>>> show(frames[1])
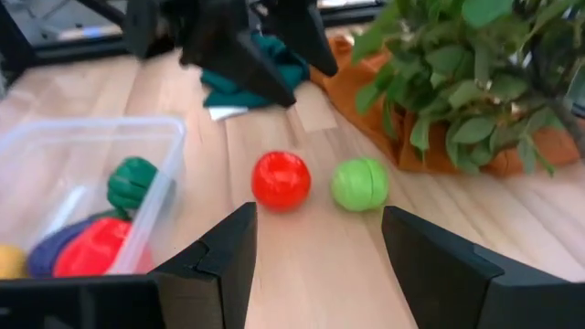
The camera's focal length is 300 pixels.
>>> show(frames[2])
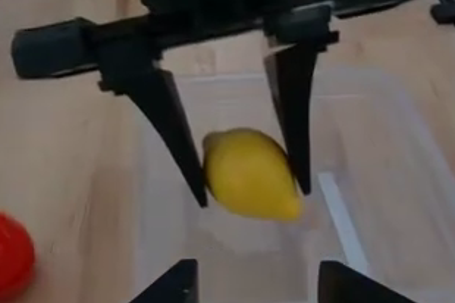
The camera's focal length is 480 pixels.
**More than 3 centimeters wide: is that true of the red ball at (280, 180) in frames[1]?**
yes

